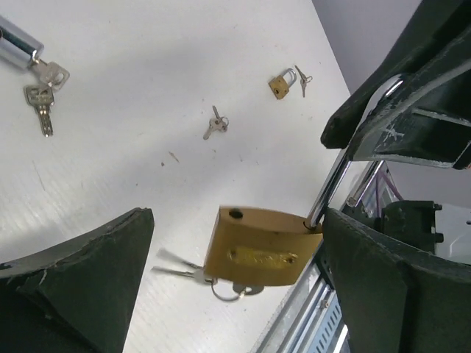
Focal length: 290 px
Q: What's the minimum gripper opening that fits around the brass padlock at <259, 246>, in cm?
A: Around 5.4 cm across.
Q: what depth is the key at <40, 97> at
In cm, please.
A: Depth: 22.5 cm.
